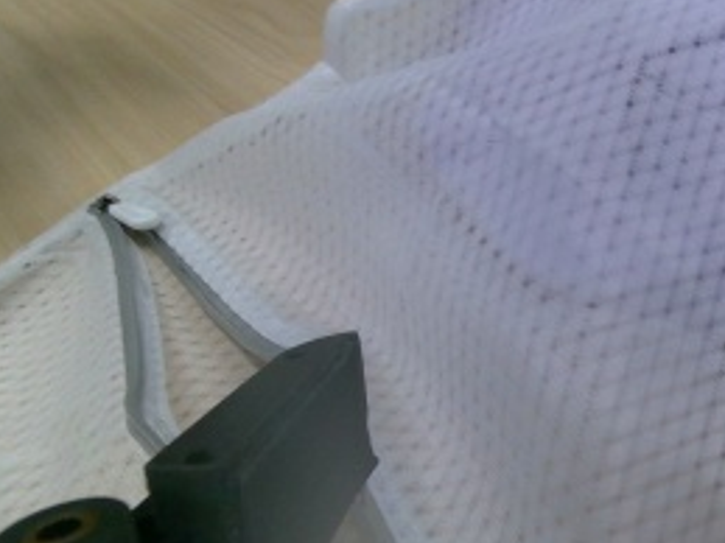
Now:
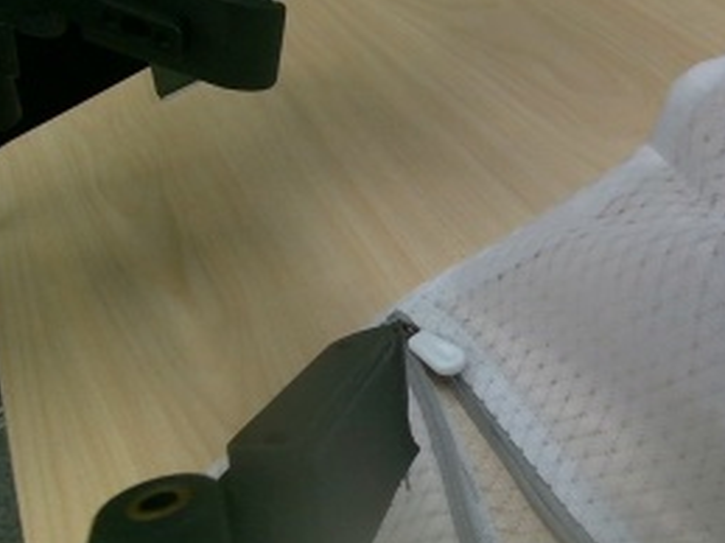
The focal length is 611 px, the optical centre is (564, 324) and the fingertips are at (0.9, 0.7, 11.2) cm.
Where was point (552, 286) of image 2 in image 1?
[242, 169]
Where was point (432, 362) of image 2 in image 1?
[126, 219]
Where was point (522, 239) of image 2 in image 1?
[219, 138]
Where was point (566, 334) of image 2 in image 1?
[253, 201]
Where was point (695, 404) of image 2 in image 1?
[345, 237]
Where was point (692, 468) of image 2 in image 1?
[338, 279]
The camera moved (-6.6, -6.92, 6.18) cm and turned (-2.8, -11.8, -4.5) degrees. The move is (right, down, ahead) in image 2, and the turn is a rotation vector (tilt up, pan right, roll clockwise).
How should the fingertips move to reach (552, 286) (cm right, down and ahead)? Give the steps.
In image 1: (242, 169)
Lens distortion: small
With the camera's turn undone = (242, 169) rotated by (2.8, 11.8, 4.5) degrees = (399, 132)
Parallax in y = 132 - 286 = -154 px
Pixels from centre = 132 - 324 = -192 px
Depth = (focal length * move down - pixels from centre * move ahead) / parallax = (611 * (-6.92) - (-192) * 6.18) / (-154) = (-4228.12 - (-1186.56)) / (-154) = -3041.56 / (-154) = 19.8 cm
Right of the camera = (x - centre x) * depth / focal length = (552 - 564) * 19.8 / 611 = -0.4 cm
Down from the camera = (y - centre y) * depth / focal length = (286 - 324) * 19.8 / 611 = -1.2 cm
Offset = (right, down, depth) - fingertips = (-0.4, -1.2, 19.8) - (0.9, 0.7, 11.2) = (-1.3, -1.9, 8.6) cm
Would closing now pinch that exact spot? no
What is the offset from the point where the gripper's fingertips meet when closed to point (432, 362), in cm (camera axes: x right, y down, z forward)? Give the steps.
In image 1: (126, 219)
Lens distortion: small
With the camera's turn undone = (126, 219) rotated by (2.8, 11.8, 4.5) degrees = (300, 175)
Parallax in y = 175 - 362 = -187 px
Pixels from centre = 175 - 324 = -149 px
Depth = (focal length * move down - pixels from centre * move ahead) / parallax = (611 * (-6.92) - (-149) * 6.18) / (-187) = (-4228.12 - (-920.82)) / (-187) = -3307.3 / (-187) = 17.7 cm
Right of the camera = (x - centre x) * depth / focal length = (432 - 564) * 17.7 / 611 = -3.8 cm
Down from the camera = (y - centre y) * depth / focal length = (362 - 324) * 17.7 / 611 = 1.1 cm
Offset = (right, down, depth) - fingertips = (-3.8, 1.1, 17.7) - (0.9, 0.7, 11.2) = (-4.7, 0.4, 6.5) cm
Would closing now pinch that exact spot? no
